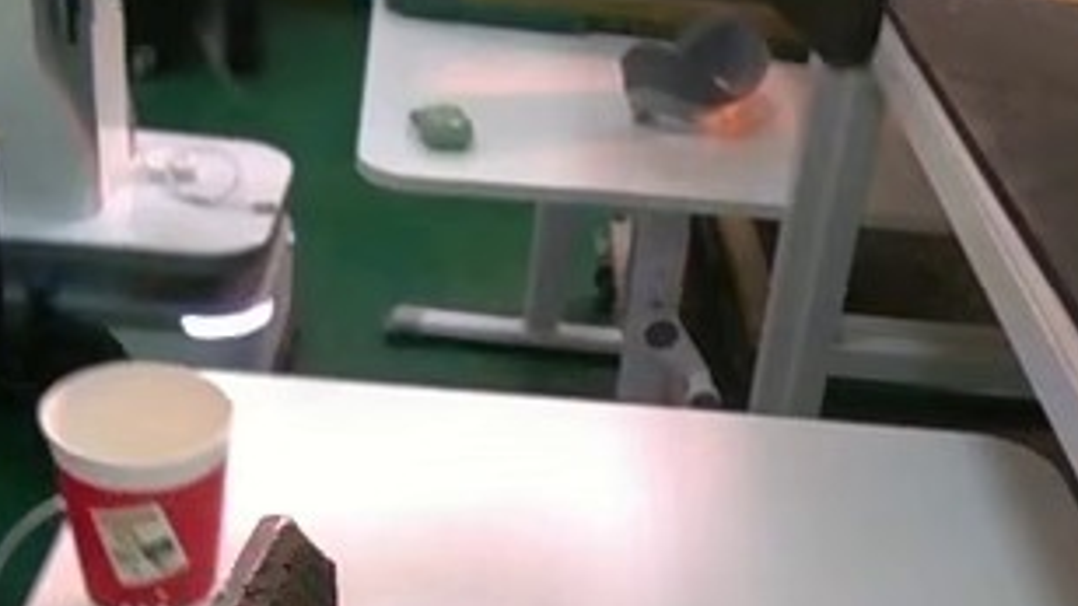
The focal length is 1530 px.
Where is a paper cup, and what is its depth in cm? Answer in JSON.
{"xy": [138, 418], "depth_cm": 74.9}
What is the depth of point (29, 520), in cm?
202.8
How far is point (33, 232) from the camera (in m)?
2.231
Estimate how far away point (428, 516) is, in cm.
86.5
